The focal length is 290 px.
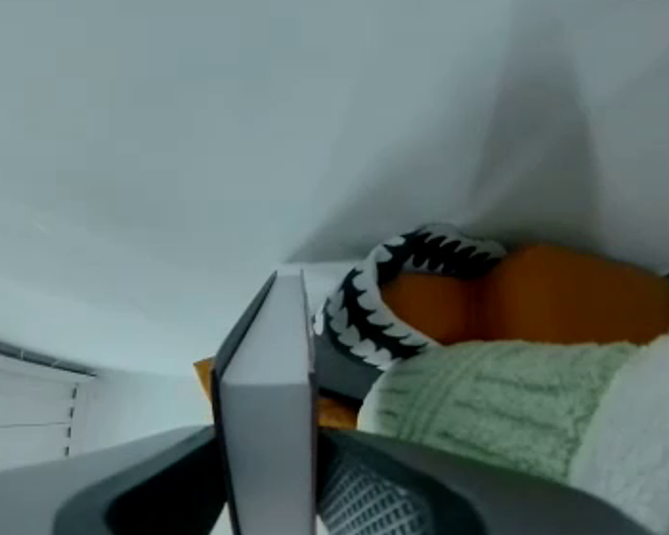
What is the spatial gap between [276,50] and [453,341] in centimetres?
22.2

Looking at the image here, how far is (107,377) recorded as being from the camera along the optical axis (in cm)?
241.4

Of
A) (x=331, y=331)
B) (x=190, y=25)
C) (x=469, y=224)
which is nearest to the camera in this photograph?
(x=190, y=25)

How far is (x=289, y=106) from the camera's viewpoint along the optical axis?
130 millimetres

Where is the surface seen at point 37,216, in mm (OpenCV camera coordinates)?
(-264, -52, 173)

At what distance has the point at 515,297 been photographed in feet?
0.67

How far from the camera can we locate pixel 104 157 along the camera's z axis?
136 mm

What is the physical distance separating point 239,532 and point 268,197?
0.19 metres

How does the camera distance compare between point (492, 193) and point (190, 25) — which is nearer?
point (190, 25)

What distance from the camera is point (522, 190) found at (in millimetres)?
186

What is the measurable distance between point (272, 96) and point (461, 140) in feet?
0.34

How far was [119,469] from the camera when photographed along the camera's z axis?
0.173 ft

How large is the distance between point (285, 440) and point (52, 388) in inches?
129.56

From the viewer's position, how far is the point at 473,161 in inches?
6.57

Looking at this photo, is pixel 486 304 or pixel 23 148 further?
pixel 486 304

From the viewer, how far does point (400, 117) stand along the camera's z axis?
0.461ft

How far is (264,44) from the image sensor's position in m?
0.10

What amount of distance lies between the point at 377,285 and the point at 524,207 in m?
0.12

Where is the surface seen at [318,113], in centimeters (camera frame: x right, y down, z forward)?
(-0.6, -7.7, 13.6)

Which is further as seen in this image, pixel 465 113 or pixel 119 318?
pixel 119 318

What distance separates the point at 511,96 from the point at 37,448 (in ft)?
11.26

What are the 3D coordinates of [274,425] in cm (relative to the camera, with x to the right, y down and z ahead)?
(-1.9, 5.3, 8.7)

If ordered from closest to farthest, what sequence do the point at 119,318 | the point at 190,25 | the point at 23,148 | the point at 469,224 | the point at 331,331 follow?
the point at 190,25
the point at 23,148
the point at 469,224
the point at 331,331
the point at 119,318
